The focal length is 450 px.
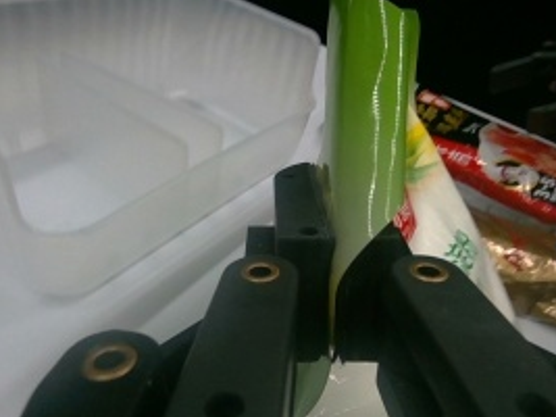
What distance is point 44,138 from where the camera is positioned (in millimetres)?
308

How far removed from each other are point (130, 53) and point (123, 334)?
0.319 metres

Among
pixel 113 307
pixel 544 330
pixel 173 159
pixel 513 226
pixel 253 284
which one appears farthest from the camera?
pixel 513 226

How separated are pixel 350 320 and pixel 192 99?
0.350 metres

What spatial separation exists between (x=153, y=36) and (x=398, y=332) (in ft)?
1.105

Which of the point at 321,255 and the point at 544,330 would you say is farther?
the point at 544,330

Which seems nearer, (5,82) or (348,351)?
(348,351)

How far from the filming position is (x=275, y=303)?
0.069 m

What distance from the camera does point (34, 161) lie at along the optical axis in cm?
29.4

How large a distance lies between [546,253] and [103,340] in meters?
0.283

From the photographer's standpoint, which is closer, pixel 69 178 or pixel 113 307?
pixel 113 307

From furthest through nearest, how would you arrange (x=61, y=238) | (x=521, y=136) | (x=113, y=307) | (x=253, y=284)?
1. (x=521, y=136)
2. (x=113, y=307)
3. (x=61, y=238)
4. (x=253, y=284)

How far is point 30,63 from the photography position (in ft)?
0.914

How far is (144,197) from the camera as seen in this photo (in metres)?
0.213

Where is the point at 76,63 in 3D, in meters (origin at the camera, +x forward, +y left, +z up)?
(0.289, 0.128, 0.091)

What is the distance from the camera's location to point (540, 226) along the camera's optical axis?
32.2 centimetres

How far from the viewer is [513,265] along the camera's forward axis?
0.866 feet

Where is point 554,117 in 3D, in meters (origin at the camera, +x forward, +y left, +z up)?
(0.348, -0.217, 0.071)

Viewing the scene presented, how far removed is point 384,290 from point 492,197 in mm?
295

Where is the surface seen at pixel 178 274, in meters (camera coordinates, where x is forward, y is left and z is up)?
(0.245, 0.054, -0.036)

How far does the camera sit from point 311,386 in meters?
0.090

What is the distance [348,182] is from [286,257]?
21 mm

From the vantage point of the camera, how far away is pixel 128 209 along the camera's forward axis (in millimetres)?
208
